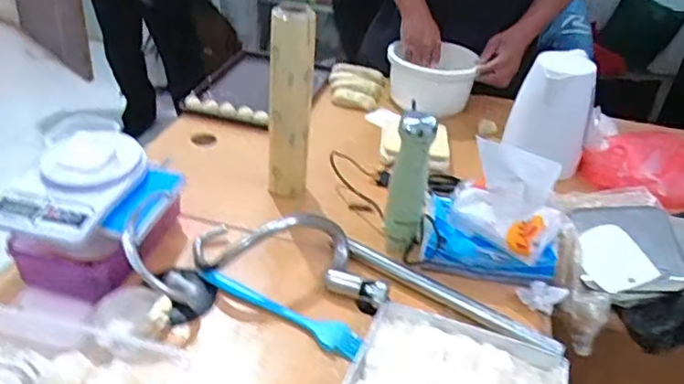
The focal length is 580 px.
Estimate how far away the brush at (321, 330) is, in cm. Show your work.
Opposite edges: (202, 272), (358, 349)
Real size across the line of sight ≈ 22.5 cm
Apparent size = √((358 - 202)² + (349 - 272)²) = 174 px
Distance = focal length × real size / apparent size = 580 × 22.5 / 174 = 75.0 cm
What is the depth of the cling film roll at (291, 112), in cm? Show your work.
Opposite edges: (293, 3), (288, 197)
Real size across the line of sight ≈ 30.4 cm
Apparent size = √((293 - 288)² + (197 - 3)²) = 194 px
Distance = focal length × real size / apparent size = 580 × 30.4 / 194 = 90.9 cm
